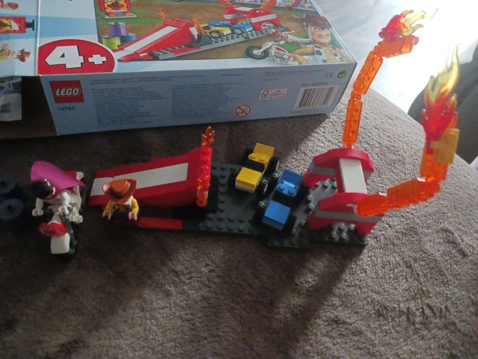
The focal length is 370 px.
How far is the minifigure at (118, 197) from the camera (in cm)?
25.3
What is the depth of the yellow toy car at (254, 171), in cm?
31.1
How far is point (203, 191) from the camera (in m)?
0.25
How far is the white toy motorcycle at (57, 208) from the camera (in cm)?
25.0
